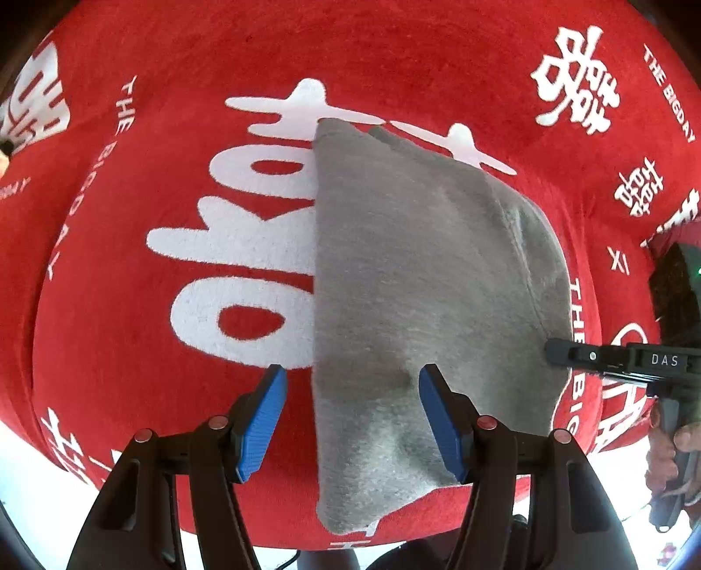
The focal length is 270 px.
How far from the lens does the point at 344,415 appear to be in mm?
126

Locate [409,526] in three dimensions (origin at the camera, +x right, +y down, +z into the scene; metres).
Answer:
(0.053, 0.211, 0.180)

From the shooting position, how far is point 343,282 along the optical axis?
0.145 metres

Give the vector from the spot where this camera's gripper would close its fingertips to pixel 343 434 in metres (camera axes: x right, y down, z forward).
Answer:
(-0.005, 0.033, -0.006)

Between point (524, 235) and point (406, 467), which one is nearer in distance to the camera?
point (406, 467)

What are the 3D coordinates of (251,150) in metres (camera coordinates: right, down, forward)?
(-0.096, -0.140, 0.215)

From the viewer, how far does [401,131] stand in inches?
10.45

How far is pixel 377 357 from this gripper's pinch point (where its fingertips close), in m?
0.014

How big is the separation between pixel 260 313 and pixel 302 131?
190 mm

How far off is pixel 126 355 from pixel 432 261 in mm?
230

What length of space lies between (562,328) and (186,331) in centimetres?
28.5

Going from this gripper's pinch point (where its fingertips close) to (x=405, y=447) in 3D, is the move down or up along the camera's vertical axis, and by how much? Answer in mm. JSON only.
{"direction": "down", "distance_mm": 47}

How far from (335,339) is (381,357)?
0.025m

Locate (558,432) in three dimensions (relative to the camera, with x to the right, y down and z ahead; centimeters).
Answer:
(6.7, 4.4, 6.1)

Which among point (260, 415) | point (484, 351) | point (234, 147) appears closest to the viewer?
point (260, 415)

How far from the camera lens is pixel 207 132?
0.702 ft

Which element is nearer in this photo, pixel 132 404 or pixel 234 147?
pixel 132 404

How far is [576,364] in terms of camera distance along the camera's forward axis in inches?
5.52

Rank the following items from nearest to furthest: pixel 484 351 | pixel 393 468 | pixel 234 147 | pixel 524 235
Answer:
pixel 393 468 → pixel 484 351 → pixel 524 235 → pixel 234 147

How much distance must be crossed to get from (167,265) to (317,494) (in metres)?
0.208

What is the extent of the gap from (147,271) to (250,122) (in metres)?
0.183

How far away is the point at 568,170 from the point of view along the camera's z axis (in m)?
0.310

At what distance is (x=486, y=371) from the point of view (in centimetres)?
15.6

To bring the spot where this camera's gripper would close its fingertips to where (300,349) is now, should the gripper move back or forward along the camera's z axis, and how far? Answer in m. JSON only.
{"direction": "forward", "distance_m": 0.048}

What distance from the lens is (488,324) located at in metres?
0.159

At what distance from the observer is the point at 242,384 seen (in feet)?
0.546

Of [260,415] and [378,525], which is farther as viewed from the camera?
[378,525]
